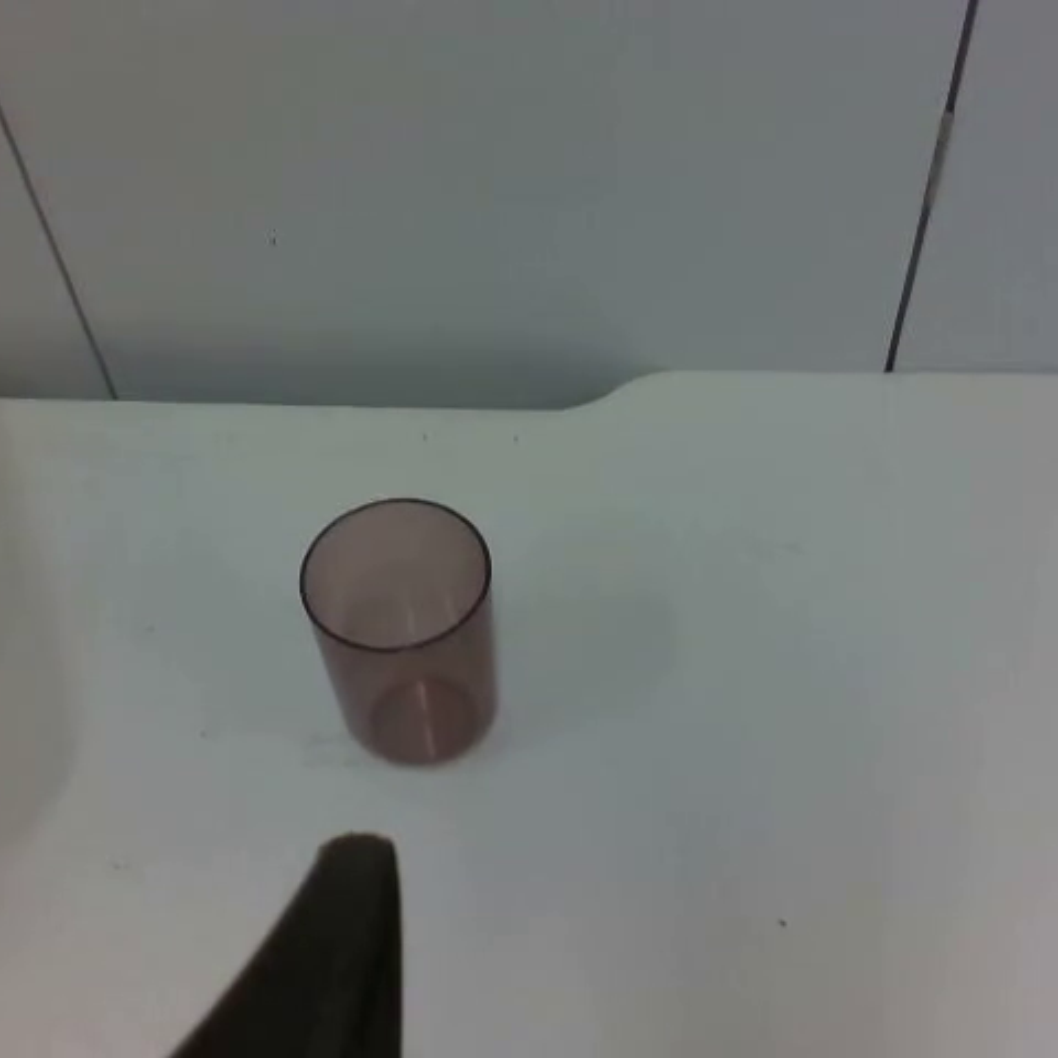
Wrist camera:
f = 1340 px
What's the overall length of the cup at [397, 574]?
10.8 centimeters

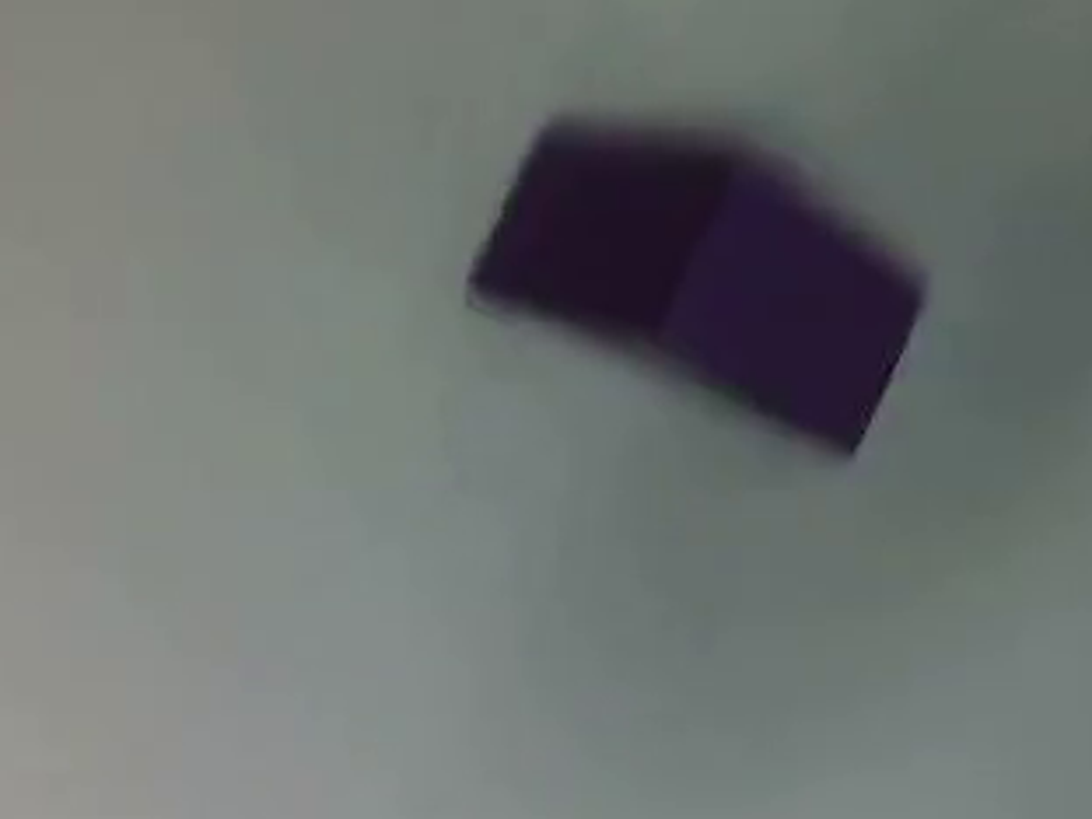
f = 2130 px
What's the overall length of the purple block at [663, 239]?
5.9 centimeters

